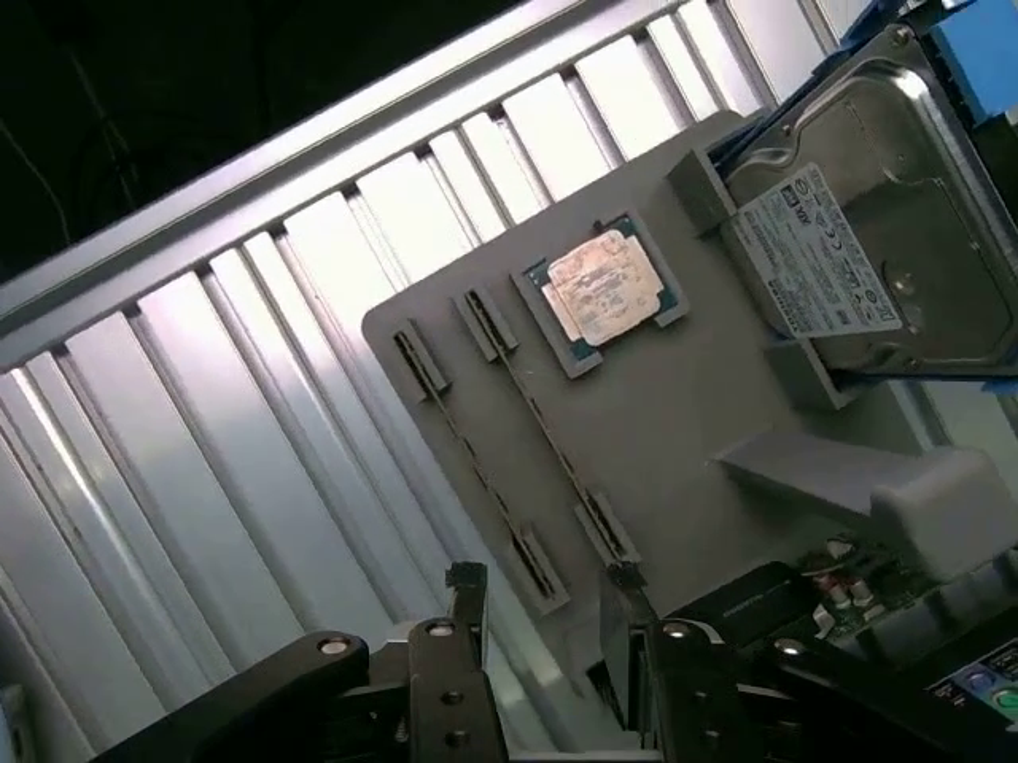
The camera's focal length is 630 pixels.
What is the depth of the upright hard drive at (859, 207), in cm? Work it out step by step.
Actual size ≈ 9.9 cm
Edge pixels: (807, 96), (939, 374)
Size in the image = √((939 − 807)² + (374 − 96)²) = 308 px
Depth = focal length × actual size ÷ size in the image = 630 × 9.9 ÷ 308 = 20.2 cm
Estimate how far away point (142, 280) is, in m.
0.299
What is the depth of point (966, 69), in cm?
14.4
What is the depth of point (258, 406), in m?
0.301
